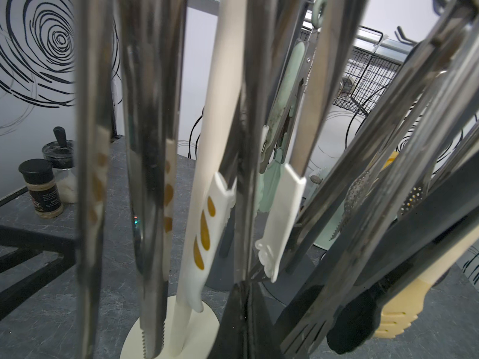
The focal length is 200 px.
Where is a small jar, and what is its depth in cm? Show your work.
Pixel: (36, 171)
Edges: (31, 159), (54, 216)
Span in the image = sqrt((54 - 31)^2 + (216 - 159)^2) = 61 px
Physical span ≈ 10.8 cm
Depth = focal length * physical span / span in the image = 200 * 10.8 / 61 = 35.4 cm
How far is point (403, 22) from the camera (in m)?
0.42
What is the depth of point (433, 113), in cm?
8.4
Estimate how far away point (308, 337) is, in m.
0.15
